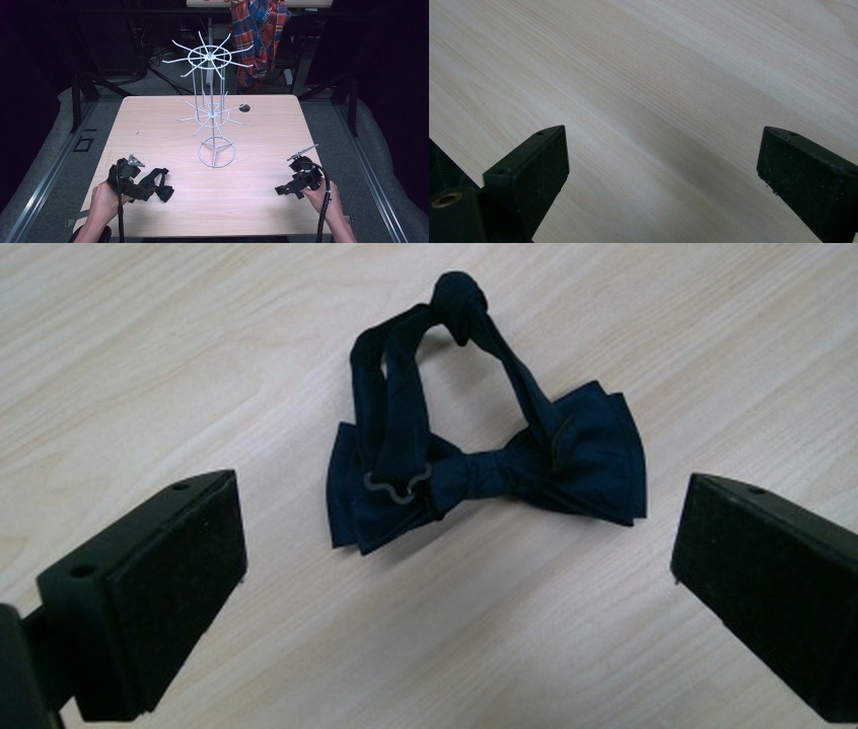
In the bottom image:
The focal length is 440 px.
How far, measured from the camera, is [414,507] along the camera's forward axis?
0.153 metres

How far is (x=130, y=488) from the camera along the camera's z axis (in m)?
0.178

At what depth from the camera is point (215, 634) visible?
16.8cm

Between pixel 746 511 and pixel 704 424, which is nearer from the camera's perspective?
pixel 746 511

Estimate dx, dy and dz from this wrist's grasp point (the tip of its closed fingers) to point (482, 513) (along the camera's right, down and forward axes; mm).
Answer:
(11, 8, 57)

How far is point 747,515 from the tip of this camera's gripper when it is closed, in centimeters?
5.8

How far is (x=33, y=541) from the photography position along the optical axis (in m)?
0.177

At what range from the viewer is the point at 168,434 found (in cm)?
18.0

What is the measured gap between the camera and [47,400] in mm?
185

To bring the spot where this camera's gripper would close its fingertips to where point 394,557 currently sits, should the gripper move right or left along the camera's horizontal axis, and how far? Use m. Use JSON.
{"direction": "left", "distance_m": 0.023}

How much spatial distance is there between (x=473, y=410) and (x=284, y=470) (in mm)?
80

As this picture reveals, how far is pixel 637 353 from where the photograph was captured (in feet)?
0.571

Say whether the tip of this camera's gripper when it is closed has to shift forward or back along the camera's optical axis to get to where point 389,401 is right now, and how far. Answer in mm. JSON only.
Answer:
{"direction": "forward", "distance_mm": 36}

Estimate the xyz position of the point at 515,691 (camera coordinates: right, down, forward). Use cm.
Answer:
(3.1, 7.4, 15.9)

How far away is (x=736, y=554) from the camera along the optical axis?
0.256 feet

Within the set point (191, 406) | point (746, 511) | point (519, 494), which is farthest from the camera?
point (191, 406)

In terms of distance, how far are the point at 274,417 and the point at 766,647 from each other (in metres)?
0.169

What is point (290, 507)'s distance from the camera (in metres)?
0.173

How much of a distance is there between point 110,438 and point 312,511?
9.2cm

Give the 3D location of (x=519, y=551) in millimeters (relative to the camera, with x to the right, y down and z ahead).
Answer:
(34, 25, 166)

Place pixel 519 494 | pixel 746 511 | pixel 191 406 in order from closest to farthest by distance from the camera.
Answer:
1. pixel 746 511
2. pixel 519 494
3. pixel 191 406

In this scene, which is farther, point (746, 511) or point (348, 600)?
point (348, 600)

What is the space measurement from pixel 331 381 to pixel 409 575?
84 mm

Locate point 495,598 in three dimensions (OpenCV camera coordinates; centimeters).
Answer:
(2.4, 4.2, 16.4)

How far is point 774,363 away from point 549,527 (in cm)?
11.0

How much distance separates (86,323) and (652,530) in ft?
0.821

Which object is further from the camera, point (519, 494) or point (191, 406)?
point (191, 406)
